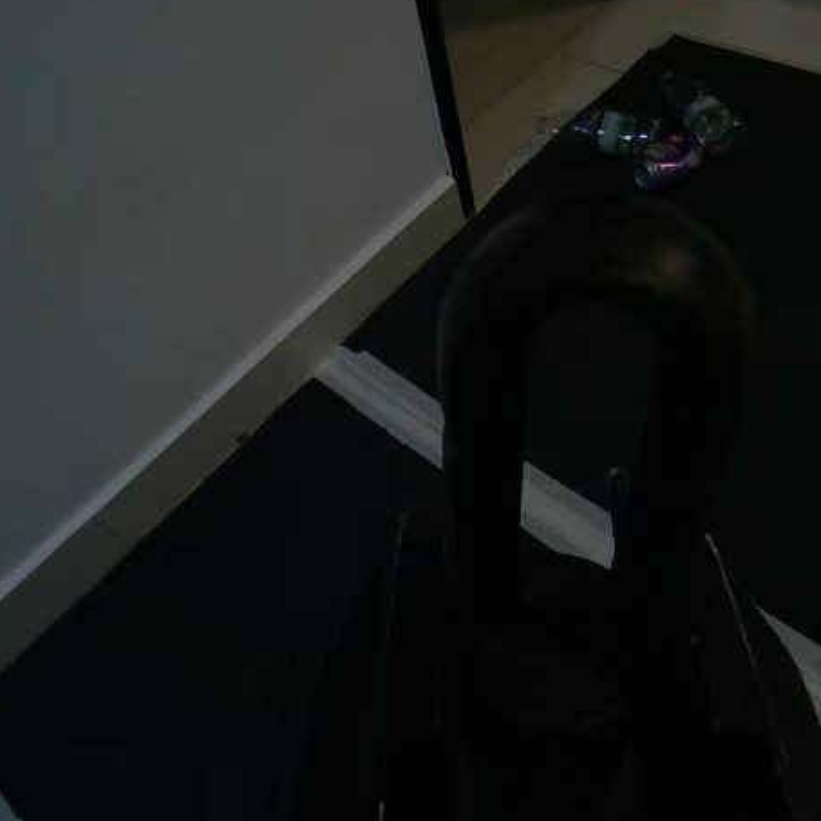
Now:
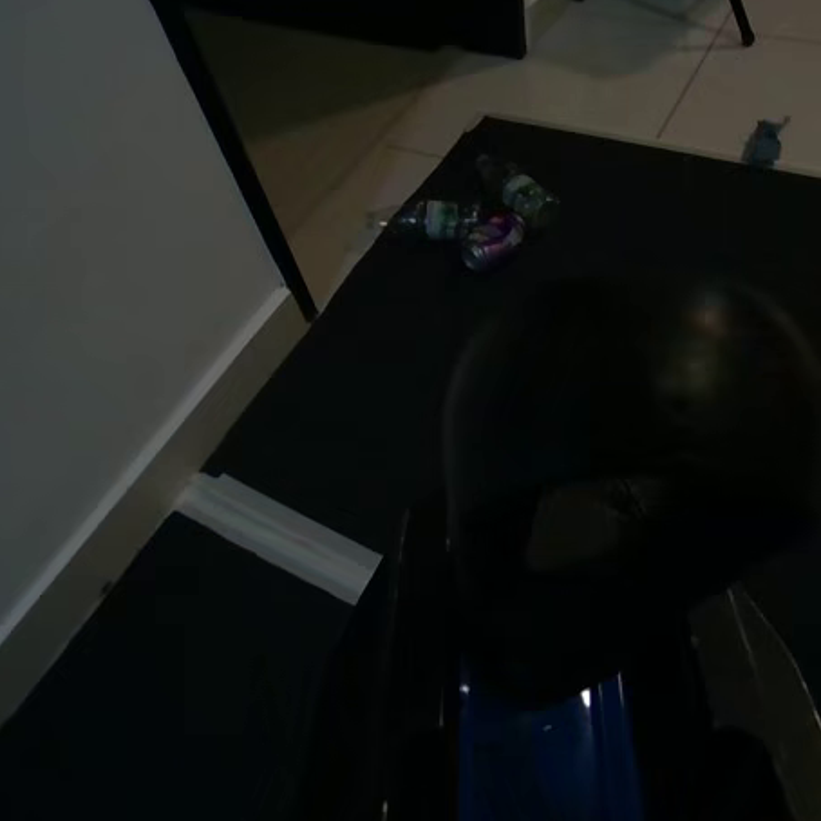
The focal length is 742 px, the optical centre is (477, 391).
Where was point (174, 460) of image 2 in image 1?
[320, 327]
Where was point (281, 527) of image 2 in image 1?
[414, 410]
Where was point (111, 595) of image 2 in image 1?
[245, 446]
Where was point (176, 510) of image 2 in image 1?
[314, 377]
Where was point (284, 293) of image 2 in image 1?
[449, 182]
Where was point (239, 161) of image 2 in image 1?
[432, 31]
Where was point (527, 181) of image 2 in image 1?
[714, 103]
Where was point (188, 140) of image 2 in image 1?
out of view
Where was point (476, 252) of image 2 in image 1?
[650, 168]
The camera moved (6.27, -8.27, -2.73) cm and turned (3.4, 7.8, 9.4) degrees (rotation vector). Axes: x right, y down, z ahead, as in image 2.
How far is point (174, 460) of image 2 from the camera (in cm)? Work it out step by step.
In image 1: (320, 327)
Lens distortion: small
Corrected for the turn = (320, 327) rotated by (-3.4, -7.8, -9.4) degrees = (206, 405)
Parallax in y = 405 - 460 = -55 px
Pixels from centre = 405 - 391 = 14 px
Depth = (focal length * move down - pixels from centre * move ahead) / parallax = (742 * (-8.27) - 14 * (-2.73)) / (-55) = (-6136.34 - (-38.22)) / (-55) = -6098.12 / (-55) = 110.9 cm
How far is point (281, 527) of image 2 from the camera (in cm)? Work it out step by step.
In image 1: (414, 410)
Lens distortion: small
Corrected for the turn = (414, 410) rotated by (-3.4, -7.8, -9.4) degrees = (318, 474)
Parallax in y = 474 - 527 = -53 px
Pixels from centre = 474 - 391 = 83 px
Depth = (focal length * move down - pixels from centre * move ahead) / parallax = (742 * (-8.27) - 83 * (-2.73)) / (-53) = (-6136.34 - (-226.59)) / (-53) = -5909.75 / (-53) = 111.5 cm
